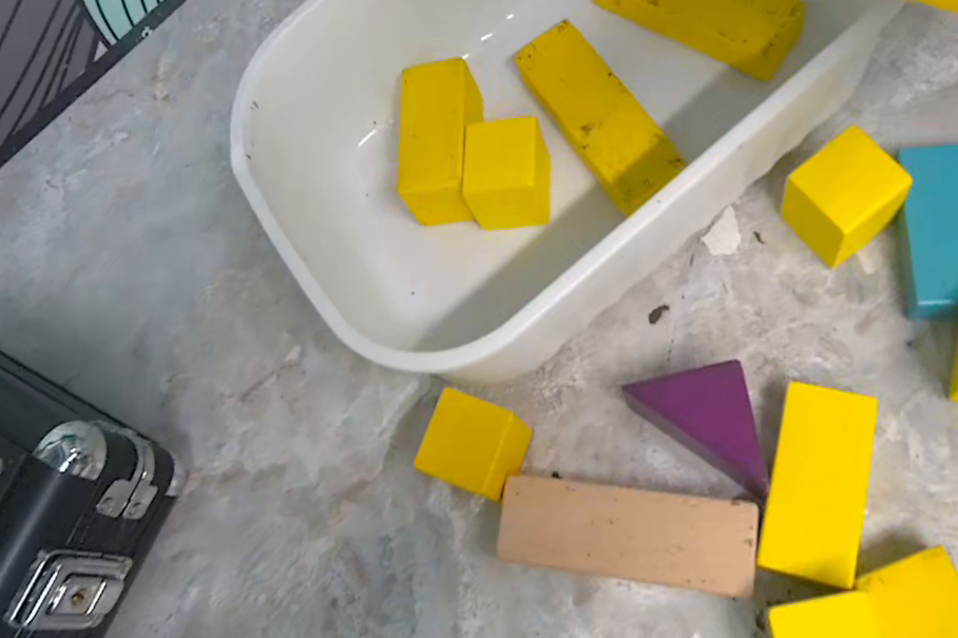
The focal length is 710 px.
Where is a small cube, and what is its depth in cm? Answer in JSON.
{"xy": [845, 192], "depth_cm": 24.9}
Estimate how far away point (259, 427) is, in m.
0.305
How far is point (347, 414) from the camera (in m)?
0.297
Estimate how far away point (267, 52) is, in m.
0.279
